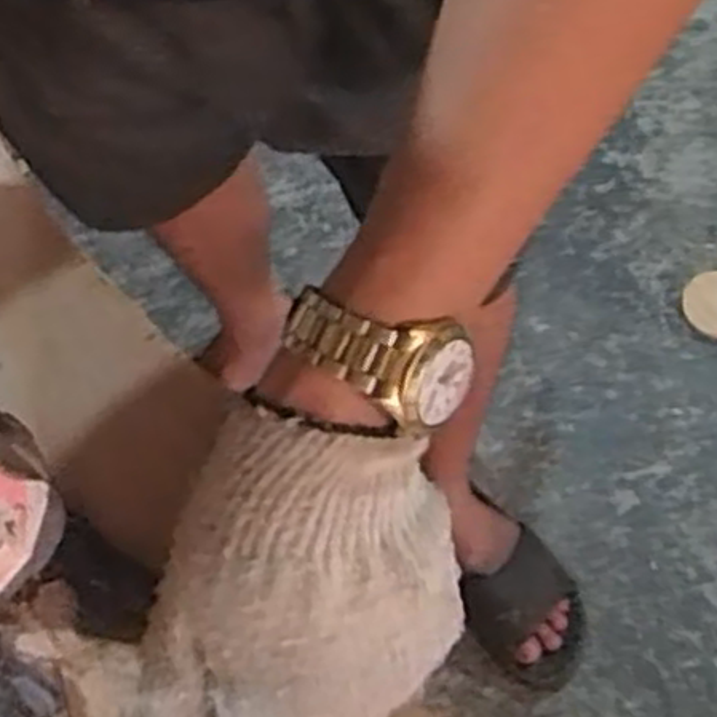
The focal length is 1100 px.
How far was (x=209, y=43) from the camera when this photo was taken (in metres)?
0.564

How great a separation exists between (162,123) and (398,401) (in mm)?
347

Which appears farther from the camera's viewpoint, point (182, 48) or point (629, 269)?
point (629, 269)

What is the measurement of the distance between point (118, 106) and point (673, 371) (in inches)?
31.04

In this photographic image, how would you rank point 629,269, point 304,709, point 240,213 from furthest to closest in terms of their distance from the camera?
point 629,269
point 240,213
point 304,709

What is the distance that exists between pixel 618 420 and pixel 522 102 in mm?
925

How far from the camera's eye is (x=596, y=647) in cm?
110.7

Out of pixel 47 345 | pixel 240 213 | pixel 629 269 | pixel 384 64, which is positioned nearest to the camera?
pixel 47 345

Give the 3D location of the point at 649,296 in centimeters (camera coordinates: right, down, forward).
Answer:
(33.5, -7.2, 125.6)

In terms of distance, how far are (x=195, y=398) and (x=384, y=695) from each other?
5.08 inches

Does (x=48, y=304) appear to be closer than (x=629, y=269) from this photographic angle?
Yes

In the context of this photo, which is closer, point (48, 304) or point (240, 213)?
point (48, 304)

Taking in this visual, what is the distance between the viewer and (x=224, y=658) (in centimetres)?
32.8

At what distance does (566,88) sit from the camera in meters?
0.323

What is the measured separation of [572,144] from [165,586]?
186mm

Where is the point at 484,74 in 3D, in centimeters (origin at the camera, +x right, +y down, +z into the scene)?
(3.7, -8.3, 32.0)

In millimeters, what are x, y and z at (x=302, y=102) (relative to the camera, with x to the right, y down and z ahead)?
(-30, -137, 591)

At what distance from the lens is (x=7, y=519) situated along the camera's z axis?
0.291 meters

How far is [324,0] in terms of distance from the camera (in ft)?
1.750

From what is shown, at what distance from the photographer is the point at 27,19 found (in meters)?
0.548

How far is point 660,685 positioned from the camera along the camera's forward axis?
108.7 centimetres

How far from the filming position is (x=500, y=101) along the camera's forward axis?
12.55 inches

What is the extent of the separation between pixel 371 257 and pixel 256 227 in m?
0.721
